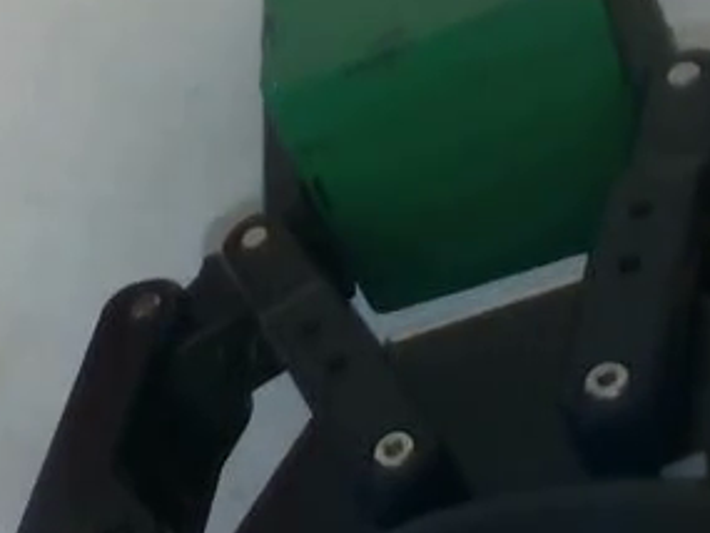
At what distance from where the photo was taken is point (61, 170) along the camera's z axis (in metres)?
0.361

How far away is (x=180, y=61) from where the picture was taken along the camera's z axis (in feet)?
1.122

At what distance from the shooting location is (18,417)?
0.415 meters

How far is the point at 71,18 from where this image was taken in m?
0.335

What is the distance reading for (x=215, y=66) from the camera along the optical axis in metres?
0.343

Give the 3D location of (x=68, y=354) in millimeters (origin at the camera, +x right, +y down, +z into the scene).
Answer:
(-77, 24, 400)

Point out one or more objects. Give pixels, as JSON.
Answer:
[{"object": "green block", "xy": [442, 95]}]

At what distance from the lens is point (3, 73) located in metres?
0.344

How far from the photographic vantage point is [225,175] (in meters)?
0.362

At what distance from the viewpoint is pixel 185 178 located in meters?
0.362
